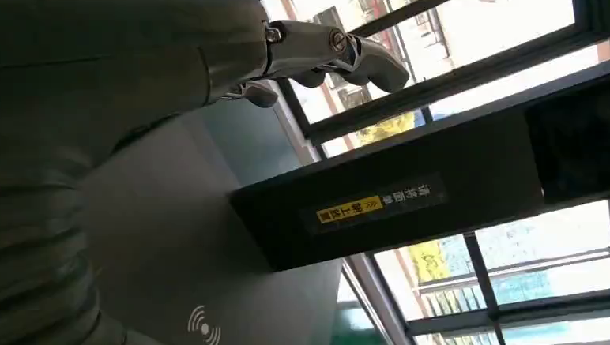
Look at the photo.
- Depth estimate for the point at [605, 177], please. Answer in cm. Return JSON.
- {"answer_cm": 31.9}
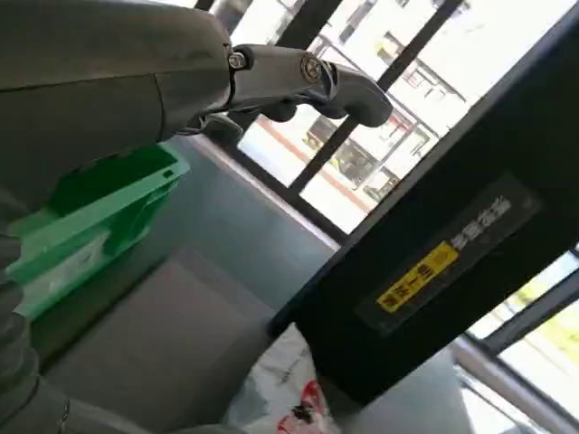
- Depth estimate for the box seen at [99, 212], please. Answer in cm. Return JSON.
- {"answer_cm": 26.1}
